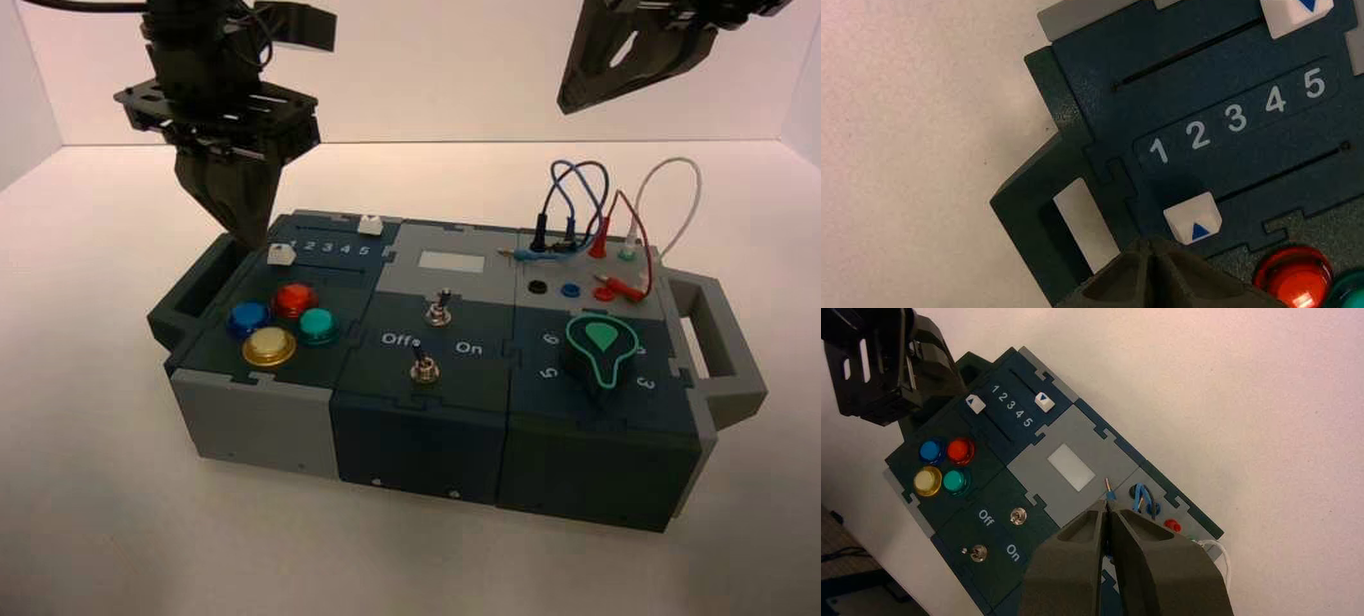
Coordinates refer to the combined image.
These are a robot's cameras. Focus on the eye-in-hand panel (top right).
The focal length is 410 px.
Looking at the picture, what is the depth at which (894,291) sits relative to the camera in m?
0.269

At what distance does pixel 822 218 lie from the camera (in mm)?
257

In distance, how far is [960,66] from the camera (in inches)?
9.05

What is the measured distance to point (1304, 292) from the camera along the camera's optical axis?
0.148m

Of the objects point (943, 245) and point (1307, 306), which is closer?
point (1307, 306)

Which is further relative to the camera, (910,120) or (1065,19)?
(910,120)

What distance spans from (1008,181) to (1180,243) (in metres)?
0.071

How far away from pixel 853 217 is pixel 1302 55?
260 mm

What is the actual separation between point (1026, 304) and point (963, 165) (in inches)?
4.02

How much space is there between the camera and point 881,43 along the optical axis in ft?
0.751

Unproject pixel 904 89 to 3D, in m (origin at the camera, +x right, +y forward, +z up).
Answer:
(-0.103, 0.235, 0.035)

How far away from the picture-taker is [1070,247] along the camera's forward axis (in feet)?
0.567

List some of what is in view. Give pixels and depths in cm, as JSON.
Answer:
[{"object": "bottom slider", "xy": [1192, 219], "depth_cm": 14.1}, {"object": "twin white slider", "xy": [1296, 4], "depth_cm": 11.9}]

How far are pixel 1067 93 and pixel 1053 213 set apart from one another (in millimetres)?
55

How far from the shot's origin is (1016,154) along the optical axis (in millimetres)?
241

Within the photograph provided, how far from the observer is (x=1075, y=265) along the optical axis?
16.8cm

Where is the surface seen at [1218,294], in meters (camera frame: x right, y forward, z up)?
(0.028, 0.086, -0.031)
